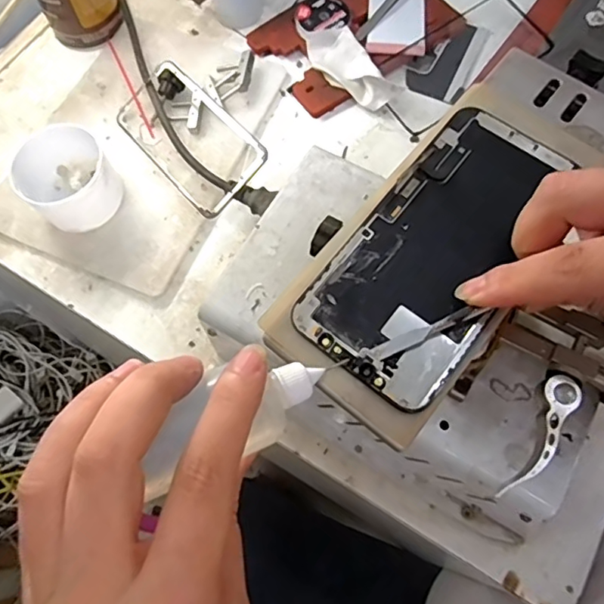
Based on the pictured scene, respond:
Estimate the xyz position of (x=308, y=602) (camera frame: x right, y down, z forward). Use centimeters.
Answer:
(0.6, 28.8, 54.3)

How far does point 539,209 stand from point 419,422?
9.5 cm

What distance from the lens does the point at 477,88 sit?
10.77 inches

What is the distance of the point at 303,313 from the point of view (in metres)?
0.236

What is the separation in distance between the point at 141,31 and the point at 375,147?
0.786 feet

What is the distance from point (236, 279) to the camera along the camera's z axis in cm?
31.4

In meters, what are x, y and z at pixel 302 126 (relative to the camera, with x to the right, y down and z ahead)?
(0.000, -0.148, 0.454)

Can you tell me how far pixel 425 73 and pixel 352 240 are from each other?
11.35 inches

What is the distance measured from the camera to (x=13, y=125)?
0.454 m

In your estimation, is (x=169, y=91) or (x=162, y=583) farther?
(x=169, y=91)

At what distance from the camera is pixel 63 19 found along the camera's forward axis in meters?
0.455

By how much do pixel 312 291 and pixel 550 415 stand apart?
0.383 feet

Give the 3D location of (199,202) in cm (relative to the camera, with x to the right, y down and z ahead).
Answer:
(-7.9, -7.7, 41.4)

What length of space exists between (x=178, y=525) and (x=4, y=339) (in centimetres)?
82.1

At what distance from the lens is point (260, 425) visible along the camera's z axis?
0.694ft

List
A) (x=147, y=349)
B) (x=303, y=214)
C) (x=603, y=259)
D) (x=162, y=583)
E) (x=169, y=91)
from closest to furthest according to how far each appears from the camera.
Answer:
(x=162, y=583) < (x=603, y=259) < (x=303, y=214) < (x=147, y=349) < (x=169, y=91)

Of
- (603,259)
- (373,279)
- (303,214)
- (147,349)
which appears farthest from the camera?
(147,349)

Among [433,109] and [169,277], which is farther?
[433,109]

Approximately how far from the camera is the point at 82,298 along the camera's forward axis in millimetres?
401

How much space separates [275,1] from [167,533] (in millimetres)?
485

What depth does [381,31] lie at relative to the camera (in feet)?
1.552

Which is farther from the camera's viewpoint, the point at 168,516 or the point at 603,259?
the point at 603,259

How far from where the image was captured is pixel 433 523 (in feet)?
1.141
